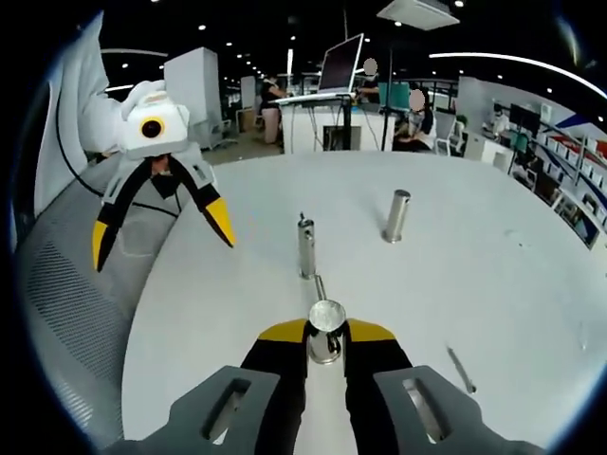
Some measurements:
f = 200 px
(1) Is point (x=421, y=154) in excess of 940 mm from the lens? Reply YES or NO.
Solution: NO
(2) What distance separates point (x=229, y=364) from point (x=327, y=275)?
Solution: 128 mm
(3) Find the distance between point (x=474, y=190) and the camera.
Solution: 388 mm
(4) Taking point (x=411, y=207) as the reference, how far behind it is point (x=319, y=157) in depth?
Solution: 198 mm
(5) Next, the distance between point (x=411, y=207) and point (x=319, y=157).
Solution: 293 mm
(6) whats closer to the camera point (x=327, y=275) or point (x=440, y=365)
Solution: point (x=440, y=365)
